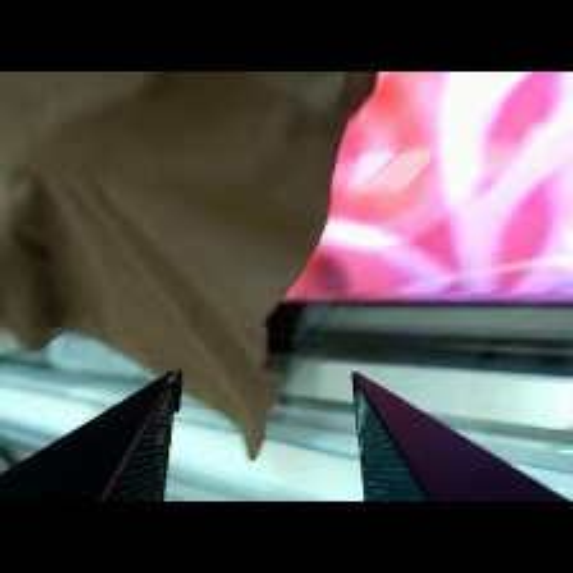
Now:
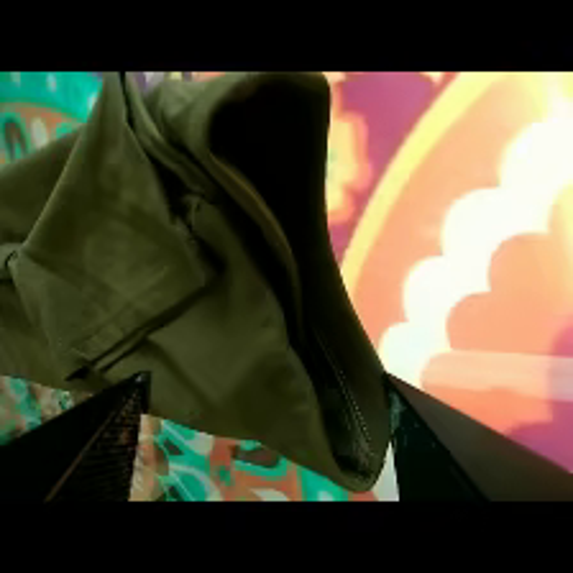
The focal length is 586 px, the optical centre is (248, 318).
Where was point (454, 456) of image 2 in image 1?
on the gripper
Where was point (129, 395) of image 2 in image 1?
on the gripper
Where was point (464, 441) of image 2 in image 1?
on the gripper
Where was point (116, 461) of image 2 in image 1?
on the gripper
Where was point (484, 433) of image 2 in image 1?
on the gripper
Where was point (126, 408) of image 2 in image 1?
on the gripper
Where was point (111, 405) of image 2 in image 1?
on the gripper
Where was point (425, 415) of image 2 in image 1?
on the gripper
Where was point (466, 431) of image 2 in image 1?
on the gripper
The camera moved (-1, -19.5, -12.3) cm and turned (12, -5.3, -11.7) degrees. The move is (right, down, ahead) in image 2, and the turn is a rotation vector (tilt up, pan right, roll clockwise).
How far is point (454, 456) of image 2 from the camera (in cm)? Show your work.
In image 1: it moves with the camera, so can't triangulate
Depth ≈ 12.0 cm
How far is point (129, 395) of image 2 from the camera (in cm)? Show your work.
In image 1: it moves with the camera, so can't triangulate
Depth ≈ 14.5 cm
